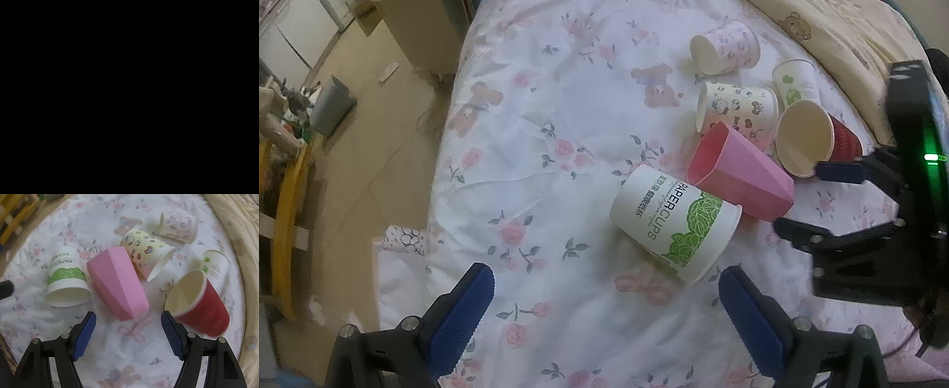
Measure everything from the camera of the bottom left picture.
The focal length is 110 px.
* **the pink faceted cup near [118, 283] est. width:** 5.7 cm
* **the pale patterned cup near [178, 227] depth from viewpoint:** 18.4 cm
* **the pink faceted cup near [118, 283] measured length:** 9.4 cm
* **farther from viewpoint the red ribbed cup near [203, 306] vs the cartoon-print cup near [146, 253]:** the cartoon-print cup
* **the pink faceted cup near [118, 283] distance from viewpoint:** 13.8 cm
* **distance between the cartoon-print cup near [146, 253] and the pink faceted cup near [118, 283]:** 5.5 cm
